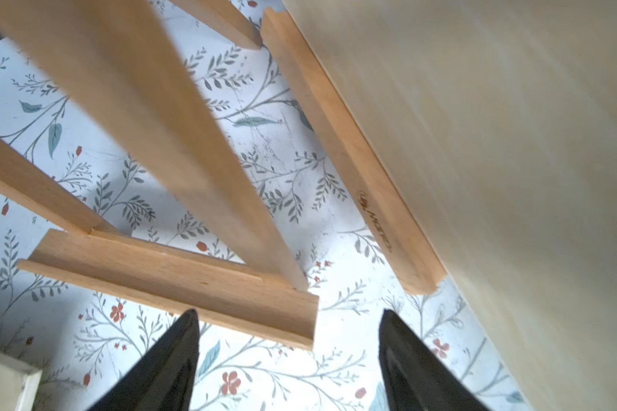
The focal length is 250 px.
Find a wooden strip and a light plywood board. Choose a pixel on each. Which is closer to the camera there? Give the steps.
Wooden strip: pixel (403, 242), depth ≈ 14.1 cm
Light plywood board: pixel (493, 66), depth ≈ 7.4 cm
Depths: 7.4 < 14.1
Closer: light plywood board
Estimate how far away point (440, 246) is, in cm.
13.7
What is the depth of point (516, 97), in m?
0.073
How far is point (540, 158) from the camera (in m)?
0.075
